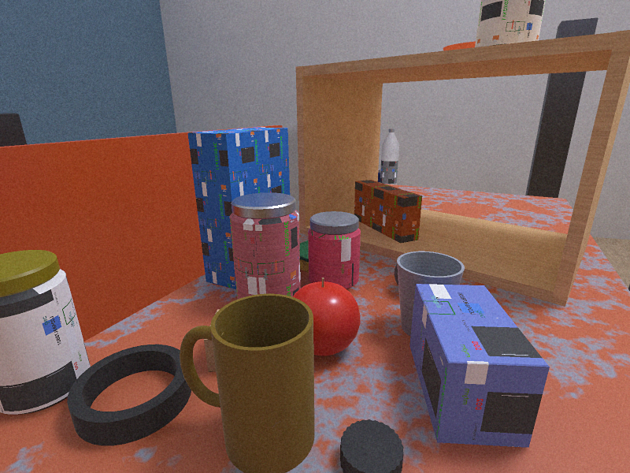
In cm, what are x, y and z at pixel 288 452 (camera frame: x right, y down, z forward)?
(-1.9, 15.4, 25.5)

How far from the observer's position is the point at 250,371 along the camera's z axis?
22.6 centimetres

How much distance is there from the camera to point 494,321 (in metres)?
0.30

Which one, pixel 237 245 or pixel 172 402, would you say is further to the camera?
pixel 237 245

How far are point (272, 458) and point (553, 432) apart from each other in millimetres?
227

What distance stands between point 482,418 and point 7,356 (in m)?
0.38

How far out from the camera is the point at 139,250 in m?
0.88

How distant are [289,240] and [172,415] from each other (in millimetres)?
221

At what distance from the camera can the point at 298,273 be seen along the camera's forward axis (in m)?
0.47

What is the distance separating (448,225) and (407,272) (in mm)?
412

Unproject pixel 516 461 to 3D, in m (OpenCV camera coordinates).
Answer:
(0.151, 0.168, 0.266)

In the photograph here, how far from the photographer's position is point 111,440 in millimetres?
280

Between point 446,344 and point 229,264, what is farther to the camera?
point 229,264

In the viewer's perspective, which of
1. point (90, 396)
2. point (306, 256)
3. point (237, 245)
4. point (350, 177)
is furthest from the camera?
point (350, 177)

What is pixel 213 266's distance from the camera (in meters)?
0.53

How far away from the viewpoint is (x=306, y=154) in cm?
70.3

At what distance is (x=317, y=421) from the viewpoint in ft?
0.99
